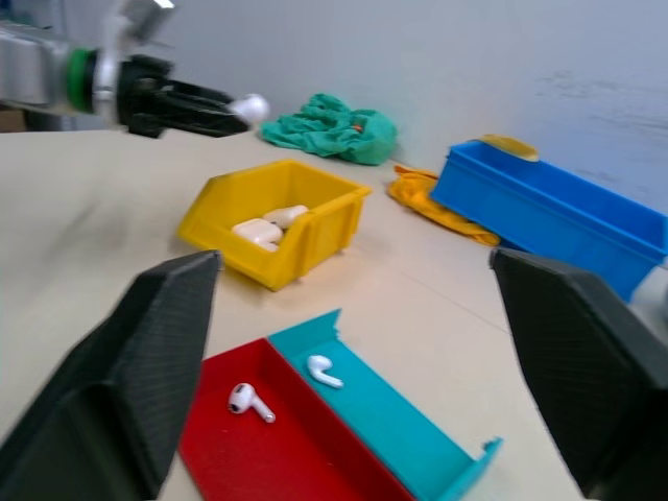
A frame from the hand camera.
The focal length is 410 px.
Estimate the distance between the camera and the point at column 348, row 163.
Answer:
about 86.6 cm
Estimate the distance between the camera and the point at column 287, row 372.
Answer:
about 28.4 cm
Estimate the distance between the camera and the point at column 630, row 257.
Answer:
about 52.0 cm
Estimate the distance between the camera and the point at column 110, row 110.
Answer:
about 32.5 cm
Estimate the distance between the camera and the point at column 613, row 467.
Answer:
about 6.4 cm
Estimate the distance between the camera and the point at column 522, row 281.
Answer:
about 8.6 cm
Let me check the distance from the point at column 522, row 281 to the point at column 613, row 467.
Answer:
about 3.6 cm
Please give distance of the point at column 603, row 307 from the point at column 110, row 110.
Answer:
about 36.0 cm
